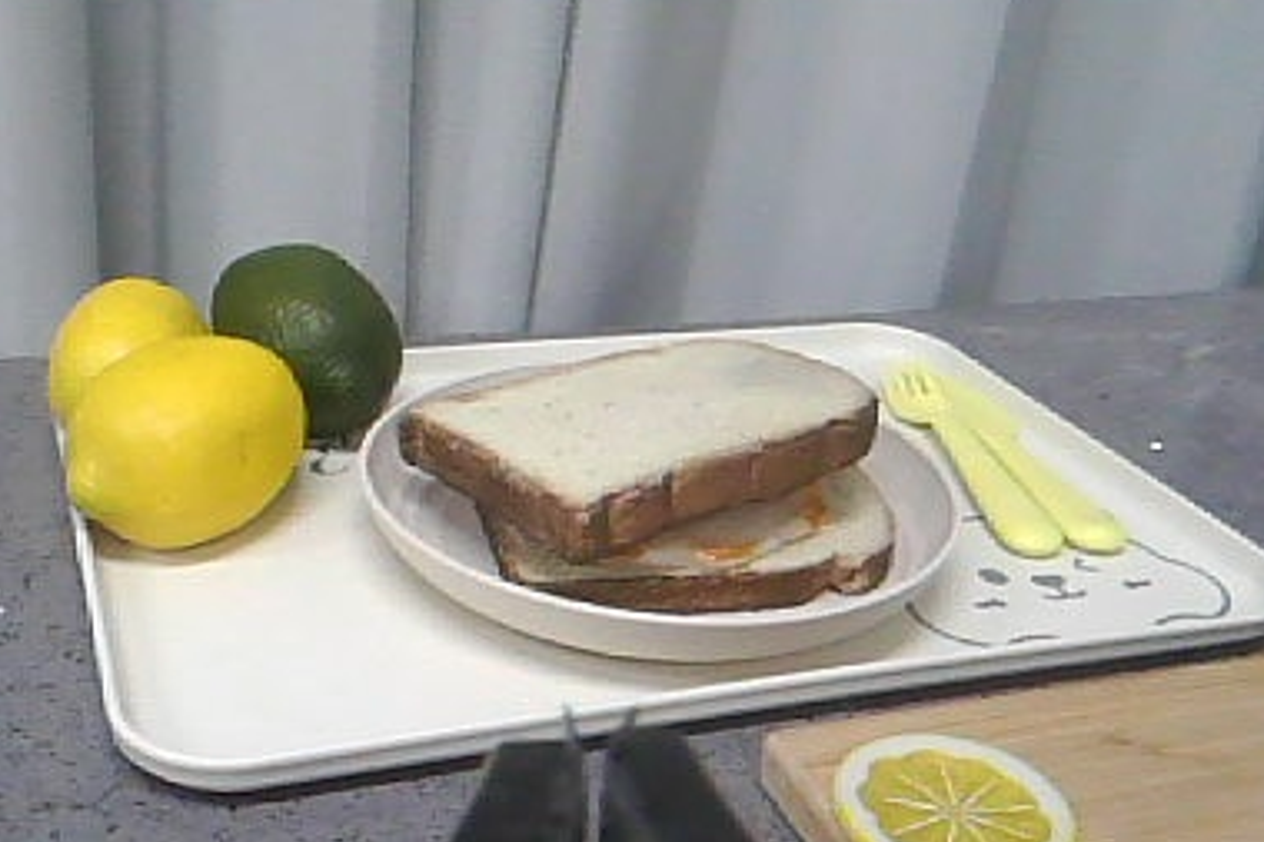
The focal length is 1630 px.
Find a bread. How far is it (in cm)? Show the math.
Pixel: (593, 454)
Edges: (452, 488), (872, 399)
Apparent size = sqrt((872 - 452)^2 + (488 - 399)^2) = 429 px
Physical size: about 13.8 cm
Distance from the camera = focal length * physical size / apparent size = 1630 * 13.8 / 429 = 52.4 cm
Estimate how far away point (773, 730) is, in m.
0.459
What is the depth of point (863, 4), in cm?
75.4
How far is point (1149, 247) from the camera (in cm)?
85.8
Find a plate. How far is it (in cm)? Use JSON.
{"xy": [926, 504], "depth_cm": 55.0}
